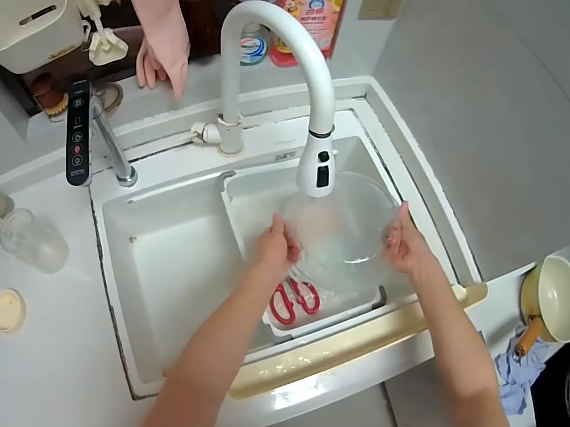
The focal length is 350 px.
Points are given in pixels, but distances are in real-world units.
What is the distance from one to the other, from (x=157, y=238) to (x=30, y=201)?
1.040 ft

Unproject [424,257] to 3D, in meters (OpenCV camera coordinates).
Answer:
(0.214, 0.060, 0.494)

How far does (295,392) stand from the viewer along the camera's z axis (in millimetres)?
506

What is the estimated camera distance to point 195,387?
0.305 m

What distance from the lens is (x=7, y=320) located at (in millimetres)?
449

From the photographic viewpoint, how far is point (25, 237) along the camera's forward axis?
1.588 ft

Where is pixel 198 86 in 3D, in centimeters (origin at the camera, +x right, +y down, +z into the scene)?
(-16.2, -25.4, 63.3)

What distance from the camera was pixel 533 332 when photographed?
0.493m

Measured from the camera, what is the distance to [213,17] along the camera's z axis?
1.652 feet

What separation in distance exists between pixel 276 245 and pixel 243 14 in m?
0.329

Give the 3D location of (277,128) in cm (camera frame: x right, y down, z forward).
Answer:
(-1.2, -17.8, 71.0)

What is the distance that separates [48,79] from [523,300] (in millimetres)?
1031

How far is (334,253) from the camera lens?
27.67 inches

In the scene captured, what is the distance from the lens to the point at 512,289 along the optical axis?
617 millimetres

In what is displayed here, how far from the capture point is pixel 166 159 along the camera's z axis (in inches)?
25.86
